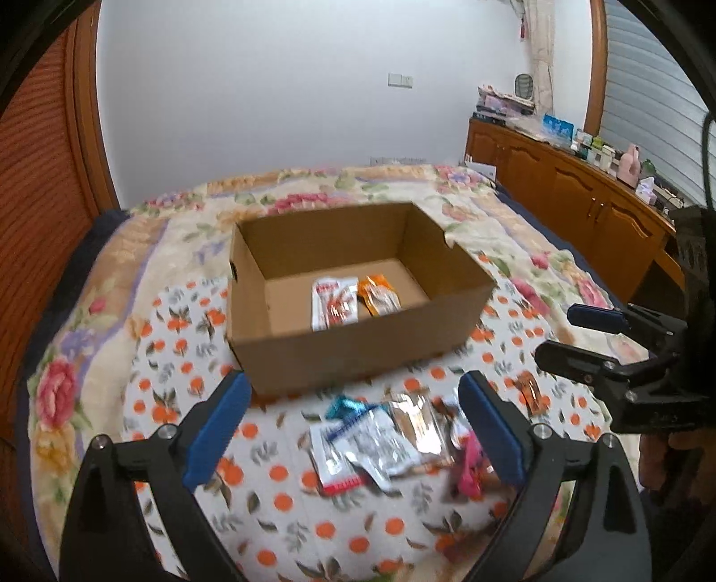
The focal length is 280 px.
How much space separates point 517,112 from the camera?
1318 millimetres

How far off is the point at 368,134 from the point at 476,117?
2.792 ft

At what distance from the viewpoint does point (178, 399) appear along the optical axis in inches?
11.70

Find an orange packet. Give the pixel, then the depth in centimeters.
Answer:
(378, 294), 44.6 centimeters

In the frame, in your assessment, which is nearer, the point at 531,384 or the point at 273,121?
the point at 531,384

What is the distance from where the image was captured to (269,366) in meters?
0.27

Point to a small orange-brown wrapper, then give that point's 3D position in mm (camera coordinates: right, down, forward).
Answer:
[530,394], at (250, 139, 317)

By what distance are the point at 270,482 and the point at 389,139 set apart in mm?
1943

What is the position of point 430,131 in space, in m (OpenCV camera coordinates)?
(0.536, -1.189, 1.671)

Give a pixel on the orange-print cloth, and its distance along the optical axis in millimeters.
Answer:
(278, 488), 235 millimeters

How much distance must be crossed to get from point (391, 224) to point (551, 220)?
131.1cm

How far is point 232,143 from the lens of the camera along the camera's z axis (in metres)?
1.39

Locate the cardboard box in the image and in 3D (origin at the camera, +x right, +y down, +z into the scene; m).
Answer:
[358, 345], at (0.003, 0.051, 0.288)

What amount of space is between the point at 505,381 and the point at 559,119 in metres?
2.04

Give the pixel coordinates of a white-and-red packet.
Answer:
(334, 303)

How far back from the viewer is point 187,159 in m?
1.35

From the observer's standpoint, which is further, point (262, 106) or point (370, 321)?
point (262, 106)

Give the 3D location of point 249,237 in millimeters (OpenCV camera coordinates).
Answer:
(-171, -96, 412)

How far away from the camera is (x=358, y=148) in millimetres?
1659

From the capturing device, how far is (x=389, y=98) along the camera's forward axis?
1.45 m

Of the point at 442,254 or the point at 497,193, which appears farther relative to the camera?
the point at 497,193

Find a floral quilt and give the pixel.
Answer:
[67, 385]

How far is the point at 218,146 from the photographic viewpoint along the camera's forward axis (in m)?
1.37
